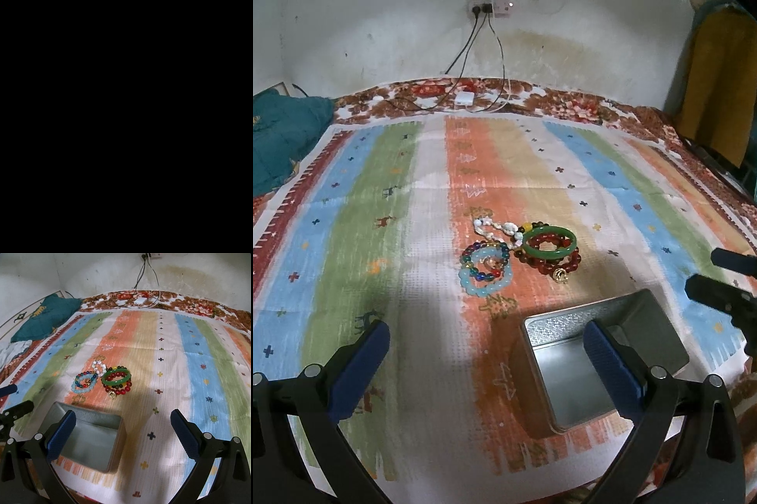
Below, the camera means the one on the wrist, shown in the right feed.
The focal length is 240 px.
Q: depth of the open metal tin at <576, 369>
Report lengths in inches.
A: 8.3 in
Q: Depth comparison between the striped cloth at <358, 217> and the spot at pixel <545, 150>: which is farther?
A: The spot at pixel <545, 150>
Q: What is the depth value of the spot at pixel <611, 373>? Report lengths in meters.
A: 0.078 m
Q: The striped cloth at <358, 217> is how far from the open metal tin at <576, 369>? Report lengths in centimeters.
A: 35.8 cm
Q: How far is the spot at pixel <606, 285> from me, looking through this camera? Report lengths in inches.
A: 11.5 in
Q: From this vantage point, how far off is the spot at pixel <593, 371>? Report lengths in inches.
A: 8.3 in
